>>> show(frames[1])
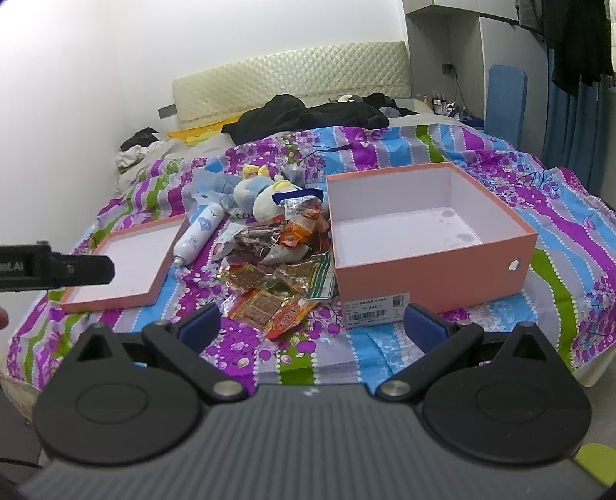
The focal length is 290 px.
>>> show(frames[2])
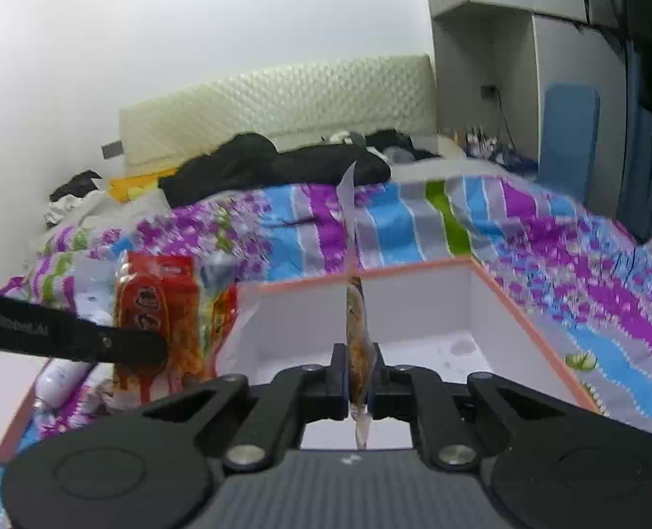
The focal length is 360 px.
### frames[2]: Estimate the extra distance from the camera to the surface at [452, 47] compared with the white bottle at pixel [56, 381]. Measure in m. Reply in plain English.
Around 1.29 metres deeper.

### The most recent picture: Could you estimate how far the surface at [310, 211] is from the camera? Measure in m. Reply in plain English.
0.74 metres from the camera.

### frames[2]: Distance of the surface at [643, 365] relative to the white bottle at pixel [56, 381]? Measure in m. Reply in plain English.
Approximately 0.84 metres.

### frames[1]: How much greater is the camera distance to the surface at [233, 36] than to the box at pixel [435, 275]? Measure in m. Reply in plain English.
I'd say 1.38 metres.

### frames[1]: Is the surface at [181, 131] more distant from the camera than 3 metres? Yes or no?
no

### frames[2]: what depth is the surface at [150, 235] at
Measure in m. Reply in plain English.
Somewhere near 0.75 metres.

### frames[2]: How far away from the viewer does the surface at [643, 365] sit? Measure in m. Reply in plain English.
0.32 metres, roughly.

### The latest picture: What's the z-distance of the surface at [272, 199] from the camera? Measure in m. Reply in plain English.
0.78 metres.

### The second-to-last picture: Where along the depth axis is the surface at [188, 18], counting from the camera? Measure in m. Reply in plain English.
Maybe 1.60 metres.

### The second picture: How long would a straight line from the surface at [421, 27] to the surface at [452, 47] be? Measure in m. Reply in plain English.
The distance is about 0.22 metres.

